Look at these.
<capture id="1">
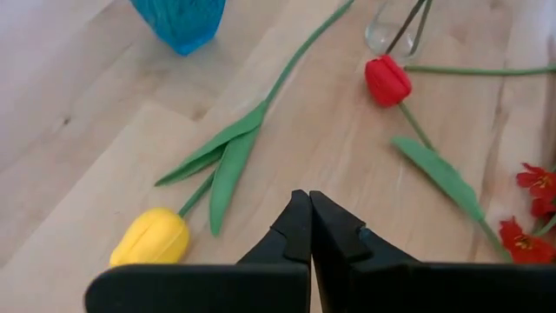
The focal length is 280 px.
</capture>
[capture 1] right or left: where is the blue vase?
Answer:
left
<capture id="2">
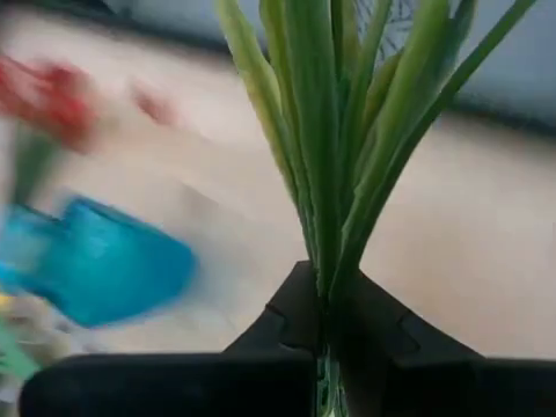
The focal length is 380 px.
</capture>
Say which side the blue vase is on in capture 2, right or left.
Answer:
left
